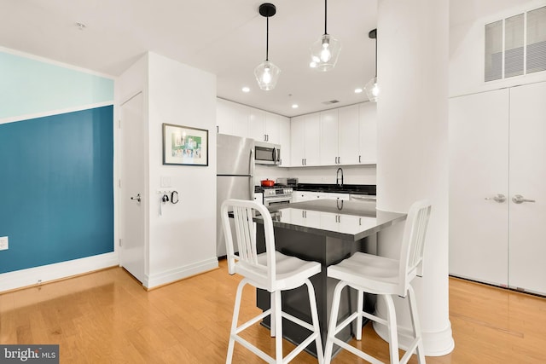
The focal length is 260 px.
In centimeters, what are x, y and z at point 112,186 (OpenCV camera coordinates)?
(-210, 6, 335)

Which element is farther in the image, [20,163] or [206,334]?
[20,163]

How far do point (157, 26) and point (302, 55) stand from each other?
146 centimetres

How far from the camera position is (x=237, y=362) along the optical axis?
1605 millimetres

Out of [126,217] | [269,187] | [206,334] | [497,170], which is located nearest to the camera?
[206,334]

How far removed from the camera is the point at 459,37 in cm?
274

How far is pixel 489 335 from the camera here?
6.06 ft

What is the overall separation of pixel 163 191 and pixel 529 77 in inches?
150

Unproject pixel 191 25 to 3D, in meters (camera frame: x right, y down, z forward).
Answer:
(-0.72, -1.39, 2.26)

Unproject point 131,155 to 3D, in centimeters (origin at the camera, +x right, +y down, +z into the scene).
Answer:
(-170, -32, 309)

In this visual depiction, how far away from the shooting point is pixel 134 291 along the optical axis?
2.66 m

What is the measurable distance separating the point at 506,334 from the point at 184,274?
2.94 m

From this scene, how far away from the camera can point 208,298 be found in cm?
247

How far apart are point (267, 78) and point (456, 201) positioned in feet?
8.06

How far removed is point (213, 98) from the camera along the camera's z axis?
10.9ft

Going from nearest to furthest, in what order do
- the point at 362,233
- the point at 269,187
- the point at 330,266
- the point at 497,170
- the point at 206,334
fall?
the point at 362,233 → the point at 330,266 → the point at 206,334 → the point at 497,170 → the point at 269,187

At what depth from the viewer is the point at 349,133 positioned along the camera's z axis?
475 centimetres

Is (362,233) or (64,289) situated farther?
(64,289)

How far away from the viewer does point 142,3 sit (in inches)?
78.0

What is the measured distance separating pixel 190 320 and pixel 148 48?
8.67ft

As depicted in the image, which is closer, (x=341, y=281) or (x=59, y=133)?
(x=341, y=281)

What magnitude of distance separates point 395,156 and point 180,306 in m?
2.21

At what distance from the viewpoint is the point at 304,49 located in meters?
2.68
